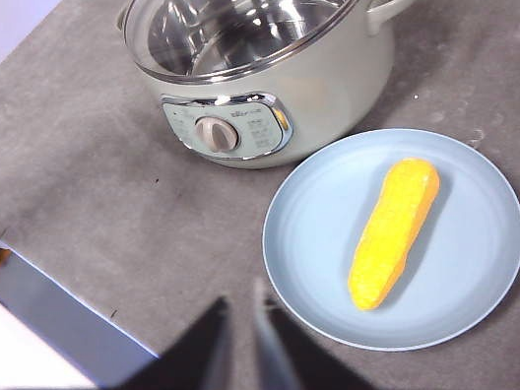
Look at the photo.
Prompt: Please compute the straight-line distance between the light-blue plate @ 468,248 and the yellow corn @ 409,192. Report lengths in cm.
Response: 6.3 centimetres

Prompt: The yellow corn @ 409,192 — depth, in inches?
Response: 13.8 inches

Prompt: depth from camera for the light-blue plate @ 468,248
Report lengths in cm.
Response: 34.8 centimetres

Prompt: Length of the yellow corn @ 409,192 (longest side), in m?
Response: 0.130 metres

